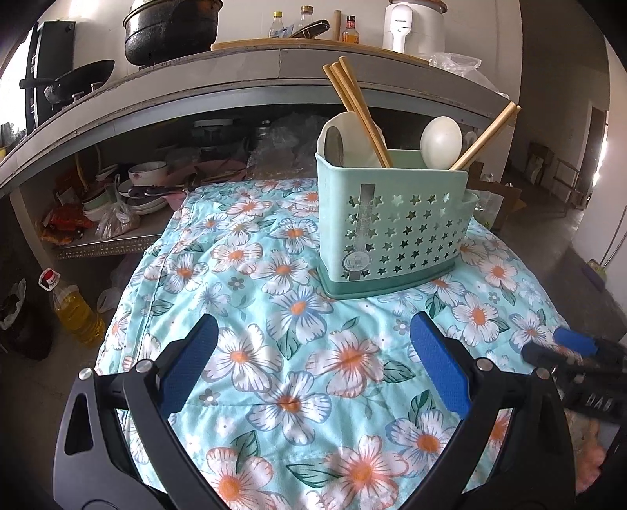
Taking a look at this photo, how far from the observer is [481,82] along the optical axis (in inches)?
16.13

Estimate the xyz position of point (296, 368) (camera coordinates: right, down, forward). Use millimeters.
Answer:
(-16, 102, 190)

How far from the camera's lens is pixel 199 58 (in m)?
0.274

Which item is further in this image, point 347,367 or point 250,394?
point 347,367

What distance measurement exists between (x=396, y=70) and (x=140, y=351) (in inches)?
22.37

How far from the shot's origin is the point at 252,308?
235mm

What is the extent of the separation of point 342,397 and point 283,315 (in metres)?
0.099

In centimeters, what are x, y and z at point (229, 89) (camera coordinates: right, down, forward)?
(-14.7, -27.6, 32.9)

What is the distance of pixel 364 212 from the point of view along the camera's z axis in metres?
0.195

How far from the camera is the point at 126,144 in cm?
74.3

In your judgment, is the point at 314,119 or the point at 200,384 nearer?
the point at 200,384

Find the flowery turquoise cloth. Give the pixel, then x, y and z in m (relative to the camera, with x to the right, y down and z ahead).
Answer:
(274,353), at (-0.037, 0.093, 0.201)

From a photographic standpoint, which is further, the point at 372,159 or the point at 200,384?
the point at 372,159

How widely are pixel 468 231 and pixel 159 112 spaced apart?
0.623 m

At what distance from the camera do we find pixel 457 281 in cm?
26.5

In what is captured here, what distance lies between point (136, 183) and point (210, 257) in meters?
0.557

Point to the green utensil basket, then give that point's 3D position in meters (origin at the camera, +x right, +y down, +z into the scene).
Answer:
[392,219], at (0.068, -0.027, 0.203)

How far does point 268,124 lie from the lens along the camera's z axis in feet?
2.542

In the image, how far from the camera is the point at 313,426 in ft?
0.490

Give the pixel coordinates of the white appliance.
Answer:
[413, 26]
